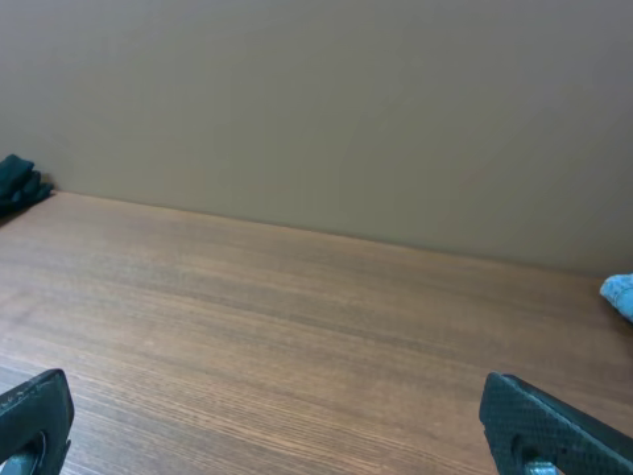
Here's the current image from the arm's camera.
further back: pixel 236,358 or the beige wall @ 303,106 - the beige wall @ 303,106
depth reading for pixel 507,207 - 57 centimeters
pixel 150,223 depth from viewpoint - 64 centimeters
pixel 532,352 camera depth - 43 centimeters
